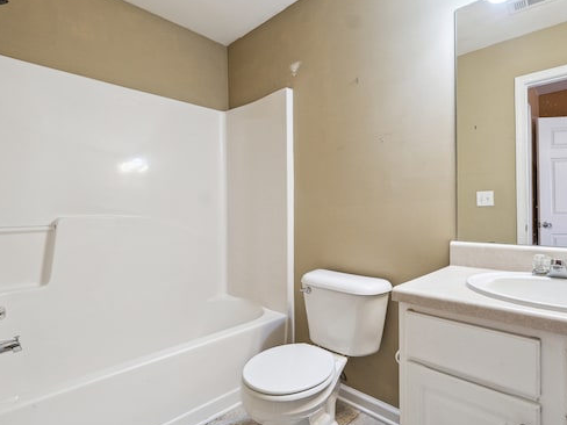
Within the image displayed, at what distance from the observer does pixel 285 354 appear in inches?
56.8

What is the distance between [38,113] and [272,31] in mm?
1469

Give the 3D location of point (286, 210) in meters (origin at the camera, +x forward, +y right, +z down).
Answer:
(2.07, 0.03, -0.01)

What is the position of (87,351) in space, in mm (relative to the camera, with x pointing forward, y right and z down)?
(1900, -1089, 781)

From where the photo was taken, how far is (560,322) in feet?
2.22

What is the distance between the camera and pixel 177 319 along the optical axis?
7.42ft

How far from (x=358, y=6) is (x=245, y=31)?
1.02m

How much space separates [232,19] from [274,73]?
0.49m

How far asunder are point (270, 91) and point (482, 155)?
4.80 ft

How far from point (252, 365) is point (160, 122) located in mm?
1662

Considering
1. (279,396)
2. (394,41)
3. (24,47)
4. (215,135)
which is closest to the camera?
(279,396)

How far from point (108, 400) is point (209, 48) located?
236 cm

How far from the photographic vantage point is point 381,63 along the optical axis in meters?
1.59

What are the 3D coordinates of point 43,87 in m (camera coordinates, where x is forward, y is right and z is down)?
(1.82, -1.26, -0.66)

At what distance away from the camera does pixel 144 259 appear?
2152 millimetres

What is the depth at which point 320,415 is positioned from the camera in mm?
1519

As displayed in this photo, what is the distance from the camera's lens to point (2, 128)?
1724 millimetres

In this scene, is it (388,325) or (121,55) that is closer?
(388,325)

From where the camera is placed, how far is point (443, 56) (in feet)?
4.52

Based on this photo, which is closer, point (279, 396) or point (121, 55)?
point (279, 396)

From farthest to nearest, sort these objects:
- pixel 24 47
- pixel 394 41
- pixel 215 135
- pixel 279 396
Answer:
pixel 215 135 > pixel 24 47 > pixel 394 41 > pixel 279 396

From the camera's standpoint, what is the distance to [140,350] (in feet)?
6.85

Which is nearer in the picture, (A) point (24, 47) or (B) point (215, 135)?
(A) point (24, 47)
